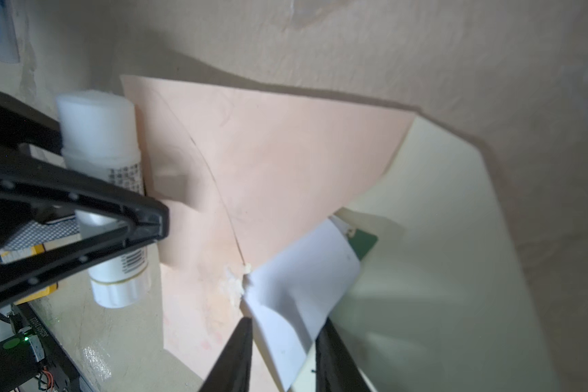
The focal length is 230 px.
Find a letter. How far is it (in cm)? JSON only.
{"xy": [301, 280], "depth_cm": 9.2}
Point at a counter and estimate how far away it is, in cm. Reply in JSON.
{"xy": [421, 43], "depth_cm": 6.2}
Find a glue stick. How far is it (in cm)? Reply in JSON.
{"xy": [99, 135], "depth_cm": 8.3}
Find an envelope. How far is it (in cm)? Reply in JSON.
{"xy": [280, 159], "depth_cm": 8.8}
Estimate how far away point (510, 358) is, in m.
0.07
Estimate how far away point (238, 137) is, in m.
0.09
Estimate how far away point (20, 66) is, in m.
0.19
